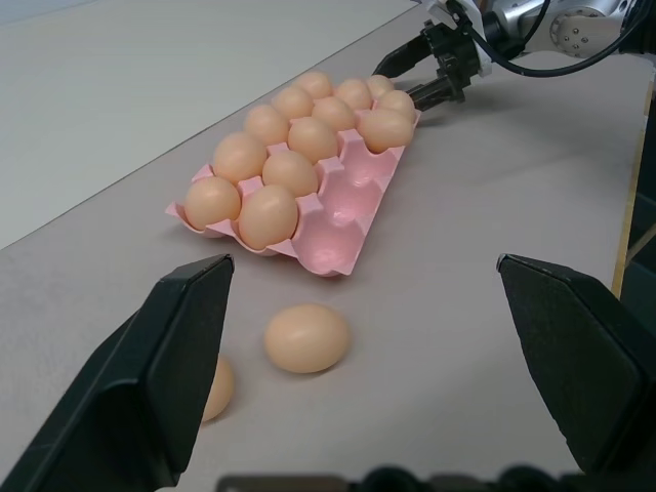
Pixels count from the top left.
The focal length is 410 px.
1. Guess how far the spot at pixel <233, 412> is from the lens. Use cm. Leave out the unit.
21.7
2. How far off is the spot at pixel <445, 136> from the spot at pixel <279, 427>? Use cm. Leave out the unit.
33.2
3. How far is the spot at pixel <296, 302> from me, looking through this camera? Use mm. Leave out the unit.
267
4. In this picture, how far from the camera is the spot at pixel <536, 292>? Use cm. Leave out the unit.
8.7
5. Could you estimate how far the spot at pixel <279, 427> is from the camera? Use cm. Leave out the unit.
21.3
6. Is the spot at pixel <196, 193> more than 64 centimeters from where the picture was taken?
no
